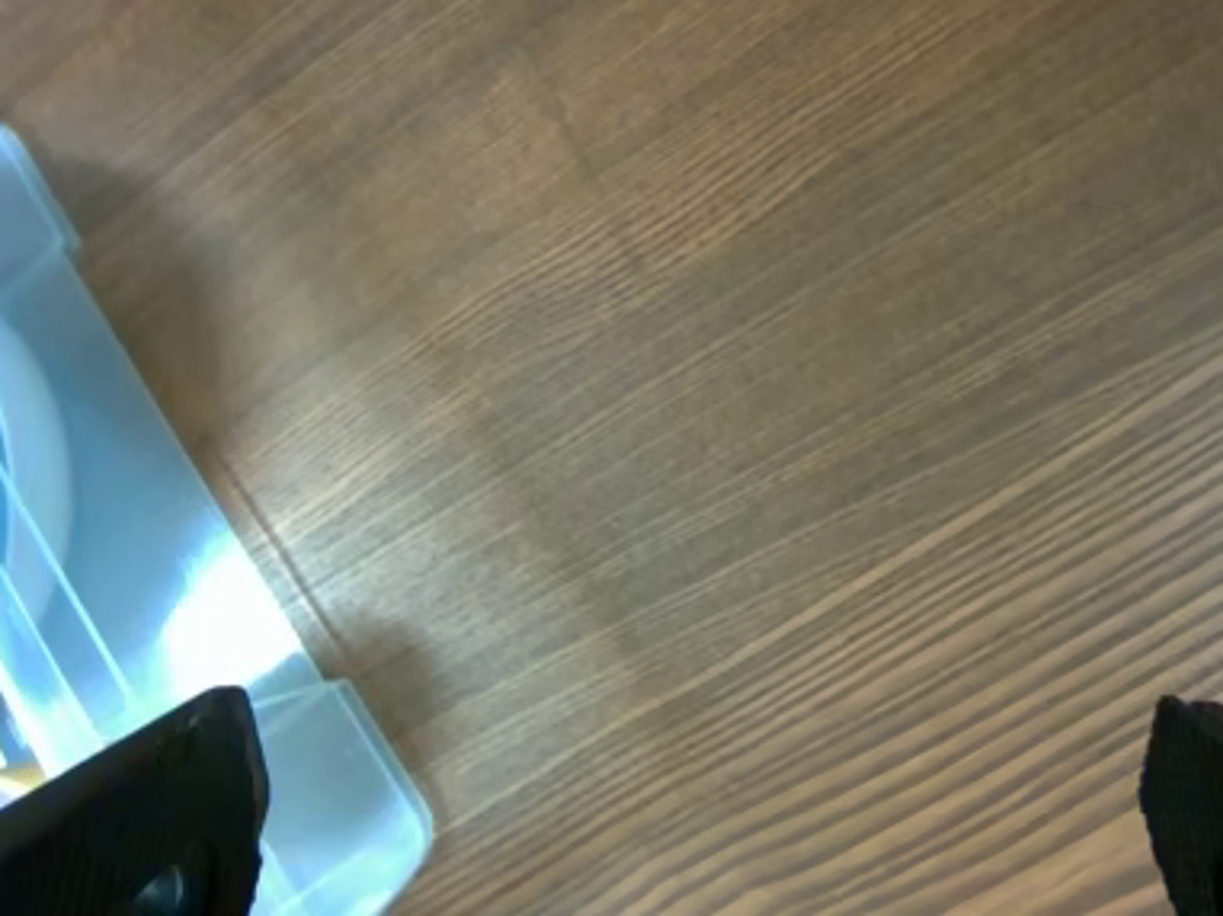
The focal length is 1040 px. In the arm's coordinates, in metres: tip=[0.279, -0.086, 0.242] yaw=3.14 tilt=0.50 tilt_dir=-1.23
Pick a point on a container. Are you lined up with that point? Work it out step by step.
Container: pixel (116, 610)
Where the gripper would land: (869, 496)
Gap right in the picture: about -0.215 m
Gap up in the picture: about -0.031 m
Picture right, in the arm's axes = (cos(yaw), sin(yaw)) = (cos(3.14), sin(3.14)) = (-1.000, 0.002)
Picture up, in the arm's axes = (-sin(yaw), cos(yaw)) = (-0.002, -1.000)
Move = gap right * picture right + gap up * picture up = -0.215 * (-1.000, 0.002) + (-0.031) * (-0.002, -1.000) = (0.215, 0.031) m
New position = tip + move = (0.279, -0.086) + (0.215, 0.031) = (0.494, -0.055) m
Length of the move = sqrt(0.215^2 + 0.031^2) = 0.217 m
Lined up (within 0.02 m)? 0.217 >= 0.02, so no
